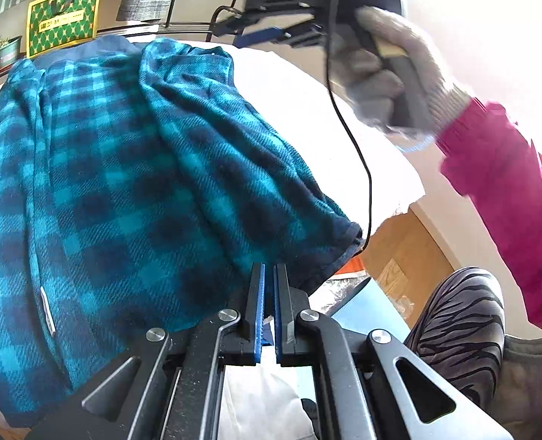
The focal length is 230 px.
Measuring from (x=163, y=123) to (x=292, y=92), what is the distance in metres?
0.324

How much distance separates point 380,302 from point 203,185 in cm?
54.7

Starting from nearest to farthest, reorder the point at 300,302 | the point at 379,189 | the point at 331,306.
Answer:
the point at 300,302
the point at 379,189
the point at 331,306

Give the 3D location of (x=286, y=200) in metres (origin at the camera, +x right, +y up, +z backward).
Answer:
(0.013, 0.017, -0.197)

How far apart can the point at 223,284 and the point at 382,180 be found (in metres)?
0.336

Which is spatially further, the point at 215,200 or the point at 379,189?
the point at 379,189

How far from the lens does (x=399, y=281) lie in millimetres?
688

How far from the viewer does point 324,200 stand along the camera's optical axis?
0.699 ft

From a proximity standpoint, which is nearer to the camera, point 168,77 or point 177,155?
point 177,155

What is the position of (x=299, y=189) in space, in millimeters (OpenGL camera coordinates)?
(25, 26, -201)

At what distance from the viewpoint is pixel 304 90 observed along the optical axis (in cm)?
47.8

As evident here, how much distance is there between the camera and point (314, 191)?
215 mm

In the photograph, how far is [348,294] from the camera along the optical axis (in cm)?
57.5

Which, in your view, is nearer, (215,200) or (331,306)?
(215,200)

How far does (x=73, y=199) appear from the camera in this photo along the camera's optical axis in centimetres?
13.8

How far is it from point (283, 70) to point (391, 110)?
1.681 ft

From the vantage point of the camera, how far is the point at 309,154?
30.8 centimetres

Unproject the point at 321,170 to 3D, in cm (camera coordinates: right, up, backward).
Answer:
(6.8, 6.6, -30.1)

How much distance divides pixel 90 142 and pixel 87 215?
0.090 m

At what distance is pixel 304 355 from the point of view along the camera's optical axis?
66mm

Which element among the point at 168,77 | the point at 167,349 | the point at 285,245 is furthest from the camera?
the point at 168,77

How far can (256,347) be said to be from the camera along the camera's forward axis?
0.067m

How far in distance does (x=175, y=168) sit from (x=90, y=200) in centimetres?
8.3
